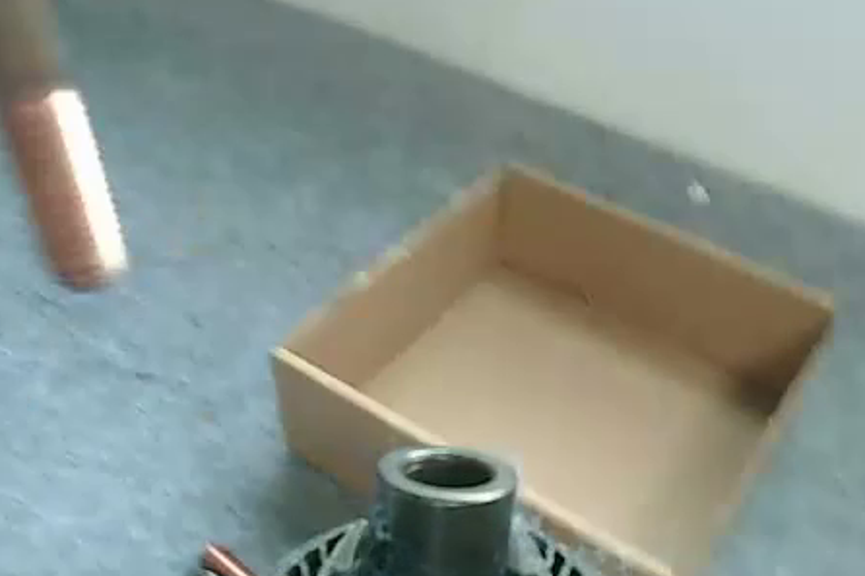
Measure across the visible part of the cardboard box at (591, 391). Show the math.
Real size: about 17.2 cm
Endpoints: (347, 288), (756, 462)
Size in pixels = sqrt((756 - 347)^2 + (462 - 288)^2) = 444 px
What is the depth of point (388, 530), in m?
0.113
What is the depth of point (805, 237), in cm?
45.1
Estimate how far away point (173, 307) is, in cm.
38.5
